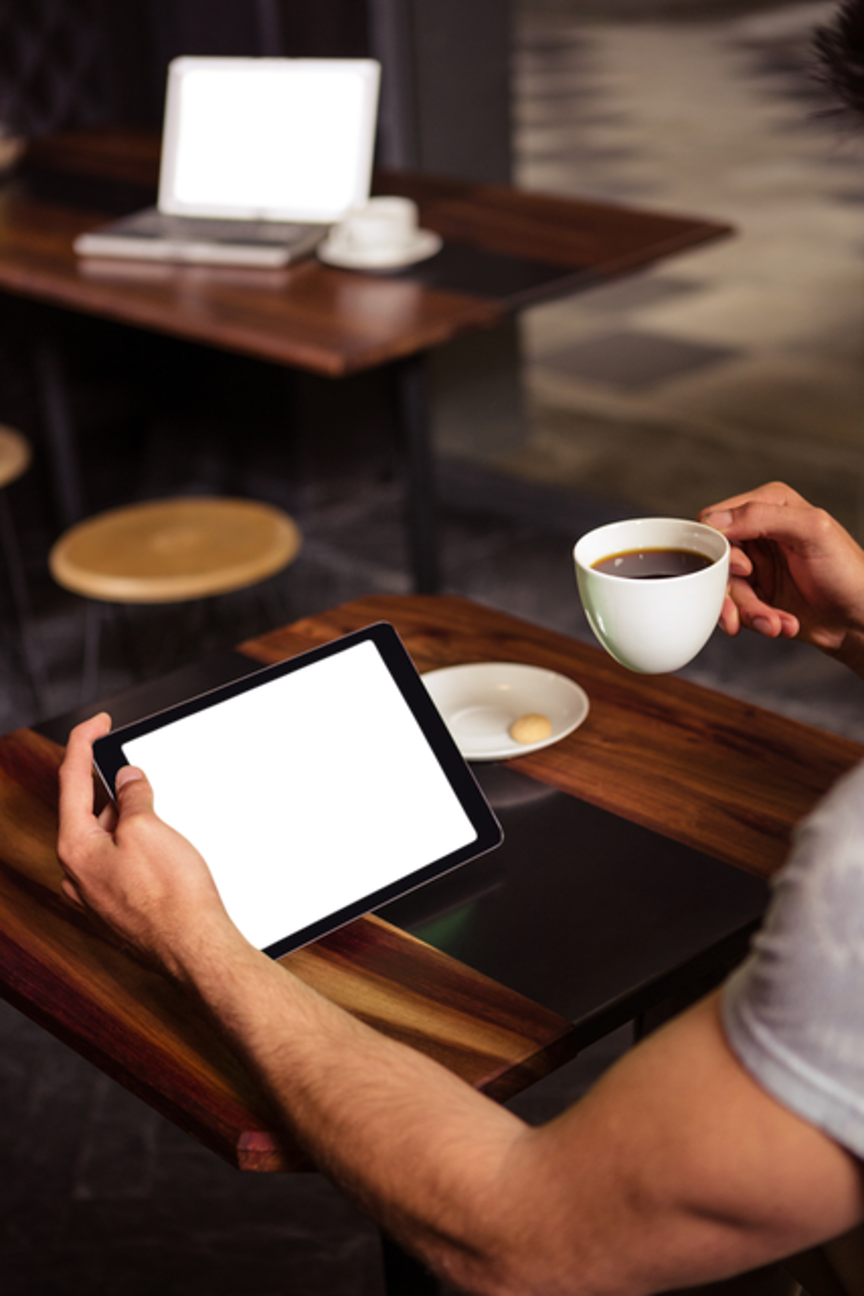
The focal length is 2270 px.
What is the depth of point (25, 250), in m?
2.691
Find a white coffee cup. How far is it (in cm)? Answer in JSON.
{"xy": [652, 602], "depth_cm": 133.3}
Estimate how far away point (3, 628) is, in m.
3.223
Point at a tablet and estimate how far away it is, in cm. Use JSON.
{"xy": [316, 784], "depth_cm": 139.8}
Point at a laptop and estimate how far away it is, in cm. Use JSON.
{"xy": [253, 160], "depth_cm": 266.5}
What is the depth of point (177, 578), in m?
2.473
